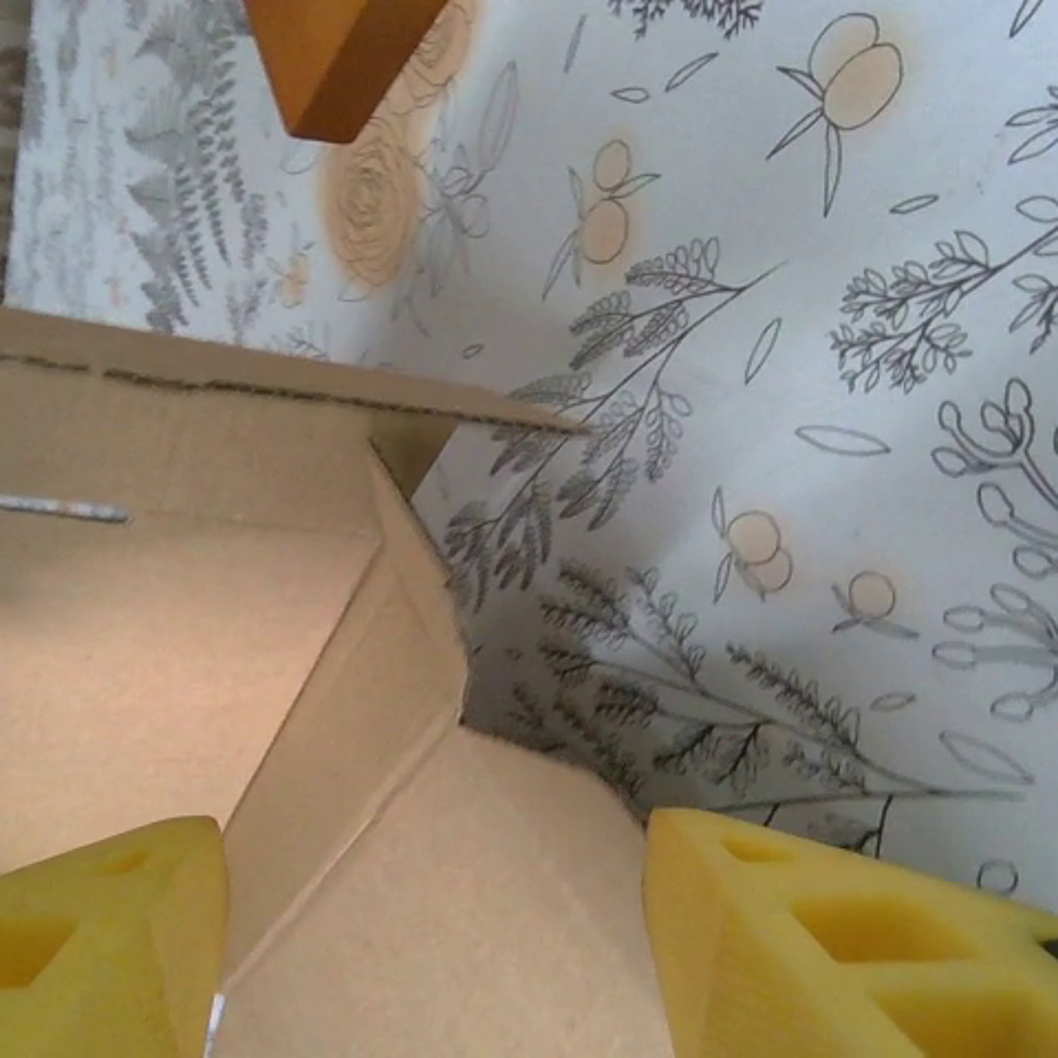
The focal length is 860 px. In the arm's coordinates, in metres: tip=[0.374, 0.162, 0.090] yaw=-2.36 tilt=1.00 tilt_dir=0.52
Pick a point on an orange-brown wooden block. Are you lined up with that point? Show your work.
Orange-brown wooden block: pixel (333, 54)
Going straight down, the gripper lands at: (825, 692)
Offset right in the picture ≈ -0.105 m
Offset up in the picture ≈ 0.114 m
Picture right, in the arm's axes = (cos(yaw), sin(yaw)) = (cos(-2.36), sin(-2.36)) = (-0.710, -0.704)
Picture up, in the arm's axes = (-sin(yaw), cos(yaw)) = (0.704, -0.710)
Move = offset right × picture right + offset up × picture up = -0.105 × (-0.710, -0.704) + 0.114 × (0.704, -0.710) = (0.155, -0.007) m
Target = tip + move = (0.374, 0.162) + (0.155, -0.007) = (0.529, 0.155) m
Length of the move = √(0.155² + (-0.007)²) = 0.155 m
Lined up (within 0.02 m)? 0.155 ≥ 0.02, so no
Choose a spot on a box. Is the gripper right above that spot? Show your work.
Box: pixel (62, 583)
Going straight down, the gripper lands at: (825, 692)
Offset right in the picture ≈ -0.102 m
Offset up in the picture ≈ 0.011 m
Picture right, in the arm's axes = (cos(yaw), sin(yaw)) = (cos(-2.36), sin(-2.36)) = (-0.710, -0.704)
Picture up, in the arm's axes = (-sin(yaw), cos(yaw)) = (0.704, -0.710)
Move = offset right × picture right + offset up × picture up = -0.102 × (-0.710, -0.704) + 0.011 × (0.704, -0.710) = (0.080, 0.064) m
Target = tip + move = (0.374, 0.162) + (0.080, 0.064) = (0.454, 0.226) m
Length of the move = √(0.080² + 0.064²) = 0.102 m
Lined up (within 0.02 m)? 0.102 ≥ 0.02, so no
